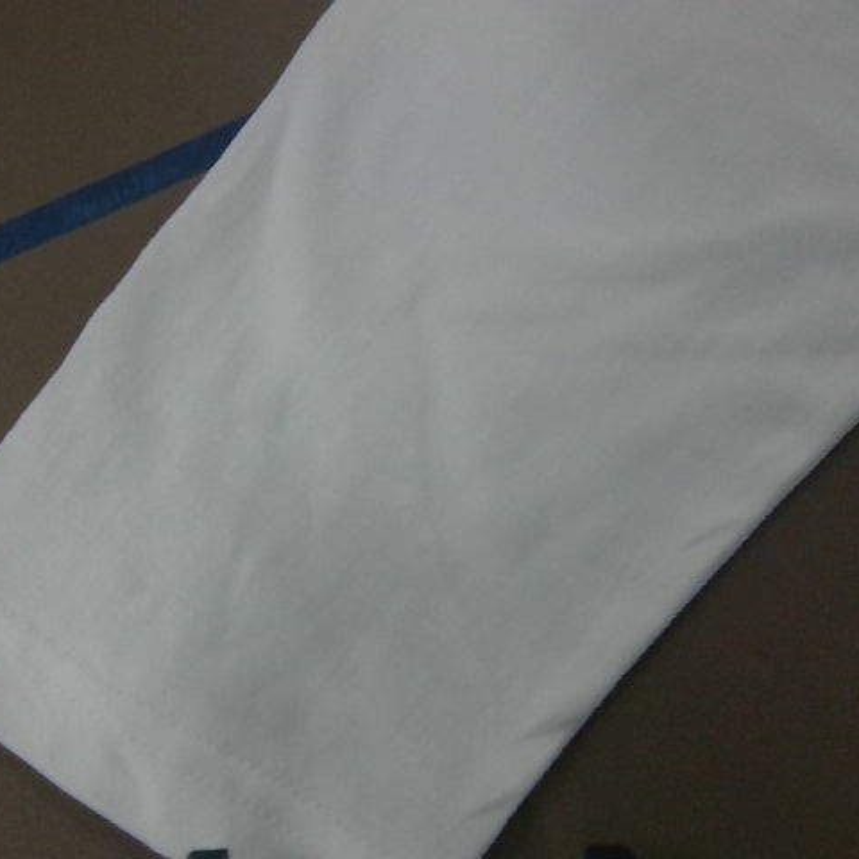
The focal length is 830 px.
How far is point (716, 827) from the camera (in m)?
0.153
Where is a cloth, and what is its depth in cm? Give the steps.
Location: (535, 285)
Endpoints: (206, 177), (711, 574)
Size in pixels = sqrt((711 - 206)^2 + (574 - 177)^2) = 642 px
True size: about 14.3 cm
Distance from the camera = focal length * true size / size in pixels = 830 * 14.3 / 642 = 18.5 cm
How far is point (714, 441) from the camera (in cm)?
17.3
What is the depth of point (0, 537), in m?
0.178
